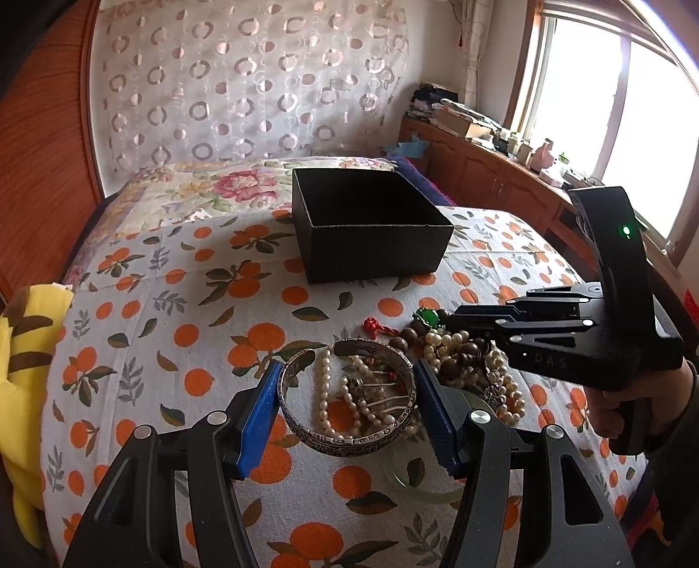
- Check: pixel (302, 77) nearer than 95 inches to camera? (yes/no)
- Yes
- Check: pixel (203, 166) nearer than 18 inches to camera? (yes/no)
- No
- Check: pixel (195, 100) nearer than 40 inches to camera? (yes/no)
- No
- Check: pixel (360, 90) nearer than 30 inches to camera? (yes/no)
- No
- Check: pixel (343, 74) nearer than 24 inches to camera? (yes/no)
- No
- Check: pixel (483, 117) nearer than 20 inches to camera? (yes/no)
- No
